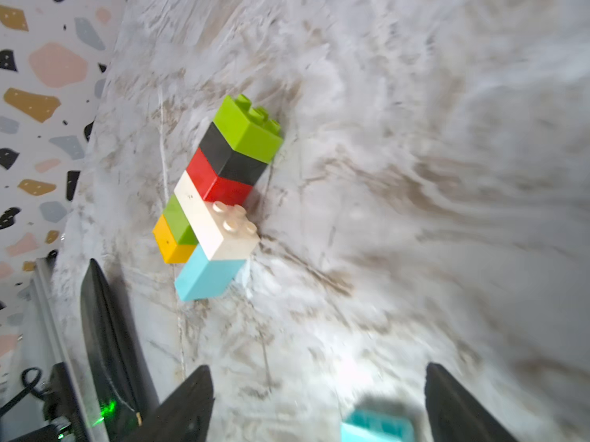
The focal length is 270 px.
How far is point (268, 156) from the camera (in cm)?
18.3
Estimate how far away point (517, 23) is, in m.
0.12
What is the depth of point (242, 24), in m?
0.22
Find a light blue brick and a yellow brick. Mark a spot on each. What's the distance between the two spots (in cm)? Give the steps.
Light blue brick: pixel (203, 279), depth ≈ 17.7 cm
Yellow brick: pixel (177, 253), depth ≈ 19.0 cm
Gap in the image plane ≈ 2.9 cm
Depth gap = 19.0 − 17.7 = 1.3 cm
Straight-line distance = √(gap in the image plane² + depth gap²) = √(2.9² + 1.3²) = 3.2 cm
